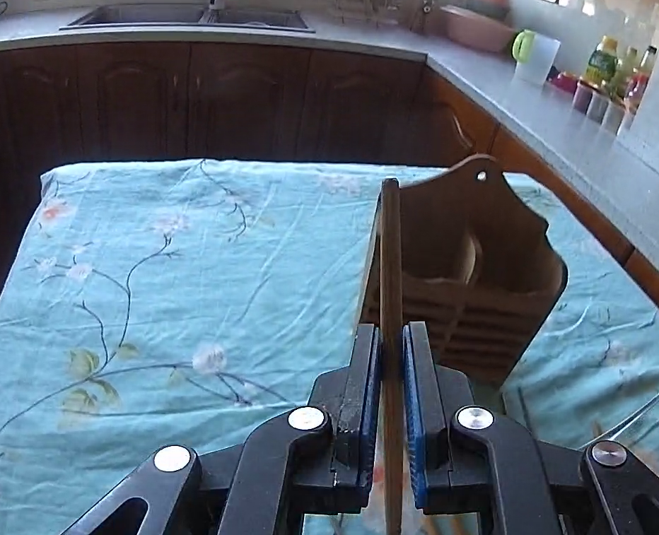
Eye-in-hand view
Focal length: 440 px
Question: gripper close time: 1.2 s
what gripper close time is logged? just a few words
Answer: 1.2 s

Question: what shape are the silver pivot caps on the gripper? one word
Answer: round

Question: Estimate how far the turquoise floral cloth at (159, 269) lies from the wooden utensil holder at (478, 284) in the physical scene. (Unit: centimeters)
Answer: about 30.6 centimetres

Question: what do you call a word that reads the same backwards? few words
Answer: a palindrome

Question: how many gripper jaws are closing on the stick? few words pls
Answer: two jaws

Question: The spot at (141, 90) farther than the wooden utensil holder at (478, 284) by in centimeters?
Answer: about 81.9 centimetres

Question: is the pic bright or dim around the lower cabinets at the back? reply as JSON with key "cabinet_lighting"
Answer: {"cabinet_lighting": "dim"}

